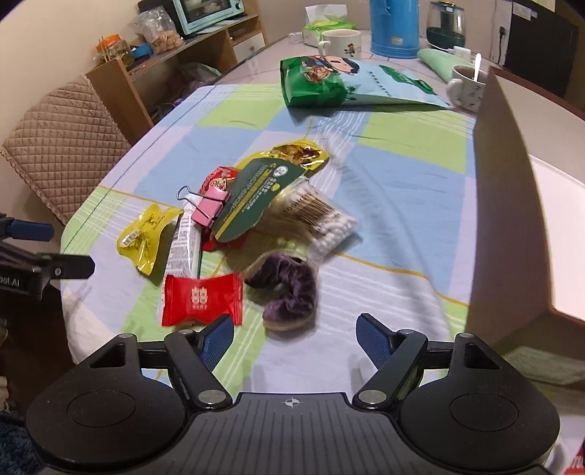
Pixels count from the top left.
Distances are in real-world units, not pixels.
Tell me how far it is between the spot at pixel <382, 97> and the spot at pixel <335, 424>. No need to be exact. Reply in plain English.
About 17 in, straight-line.
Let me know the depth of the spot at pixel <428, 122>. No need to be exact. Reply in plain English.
13 in from the camera.
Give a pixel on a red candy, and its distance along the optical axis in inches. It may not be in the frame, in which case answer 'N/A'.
<201, 300>, 9 in
